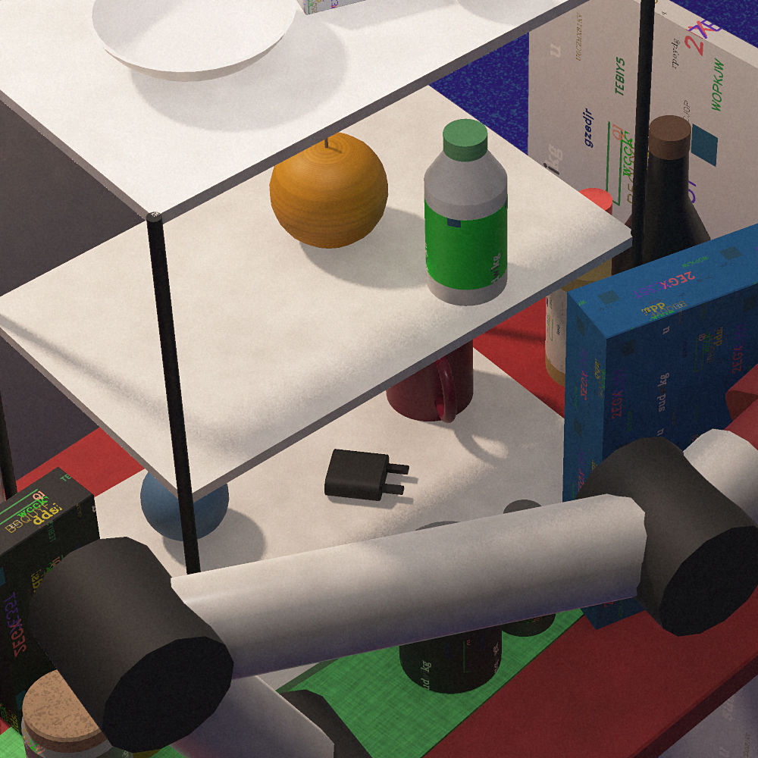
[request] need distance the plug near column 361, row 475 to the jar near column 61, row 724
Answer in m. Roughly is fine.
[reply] 0.4 m
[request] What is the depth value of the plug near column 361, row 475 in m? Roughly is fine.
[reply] 2.1 m
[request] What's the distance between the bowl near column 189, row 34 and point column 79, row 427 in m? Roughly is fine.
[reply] 0.8 m
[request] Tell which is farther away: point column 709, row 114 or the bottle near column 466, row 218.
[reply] Point column 709, row 114
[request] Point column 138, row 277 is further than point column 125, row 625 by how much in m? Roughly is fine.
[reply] 0.4 m
